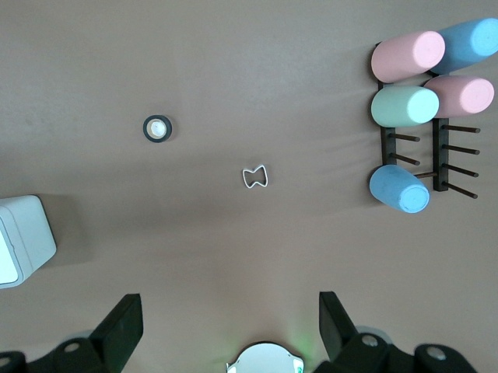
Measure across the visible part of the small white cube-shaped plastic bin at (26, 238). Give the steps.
Physical size ≈ 15.4 cm
Edges: (28, 196), (28, 277)
Size in pixels = 277 − 196 = 81 px
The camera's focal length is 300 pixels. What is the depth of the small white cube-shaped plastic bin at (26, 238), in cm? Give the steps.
Depth = focal length × physical size ÷ size in pixels = 300 × 15.4 ÷ 81 = 57.0 cm
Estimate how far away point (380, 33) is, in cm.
55.0
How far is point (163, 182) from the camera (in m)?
0.624
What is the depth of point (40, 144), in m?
0.599
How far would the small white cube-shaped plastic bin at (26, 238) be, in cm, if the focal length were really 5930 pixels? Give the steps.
Depth = focal length × physical size ÷ size in pixels = 5930 × 15.4 ÷ 81 = 1127.4 cm
